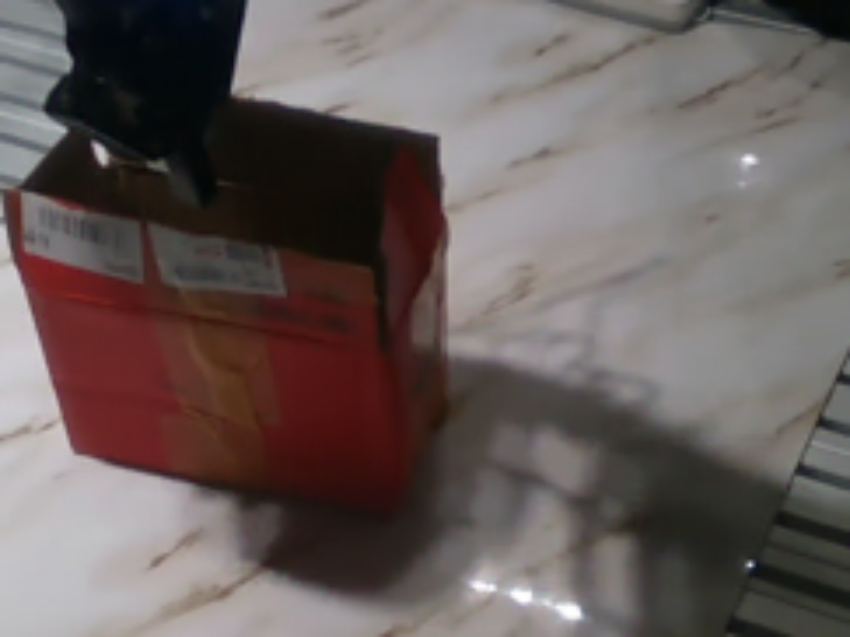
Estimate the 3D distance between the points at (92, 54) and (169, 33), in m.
0.048
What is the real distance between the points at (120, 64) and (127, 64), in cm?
0.4
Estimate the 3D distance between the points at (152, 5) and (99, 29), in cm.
3.4
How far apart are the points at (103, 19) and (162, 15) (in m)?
0.038
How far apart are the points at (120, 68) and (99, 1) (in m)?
0.037
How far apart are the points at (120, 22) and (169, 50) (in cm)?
3.6
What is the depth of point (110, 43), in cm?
74.8
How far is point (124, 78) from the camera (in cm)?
76.4
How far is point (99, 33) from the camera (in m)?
0.741
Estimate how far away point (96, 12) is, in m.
0.737
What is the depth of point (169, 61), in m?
0.781
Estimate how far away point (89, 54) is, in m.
0.745
